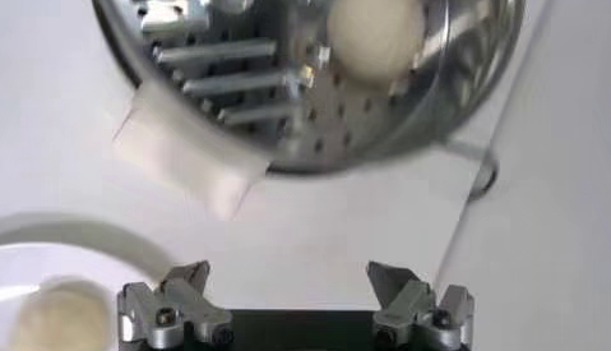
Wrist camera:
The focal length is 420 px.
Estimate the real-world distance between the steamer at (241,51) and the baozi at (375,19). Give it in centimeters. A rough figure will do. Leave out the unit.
10
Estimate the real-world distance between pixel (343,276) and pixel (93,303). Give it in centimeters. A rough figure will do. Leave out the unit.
26
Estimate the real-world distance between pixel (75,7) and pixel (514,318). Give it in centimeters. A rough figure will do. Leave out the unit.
62
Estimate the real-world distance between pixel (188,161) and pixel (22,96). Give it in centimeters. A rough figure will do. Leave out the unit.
26
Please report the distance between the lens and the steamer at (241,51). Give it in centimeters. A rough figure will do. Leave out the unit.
30
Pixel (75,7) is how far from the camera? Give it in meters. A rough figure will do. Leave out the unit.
0.40
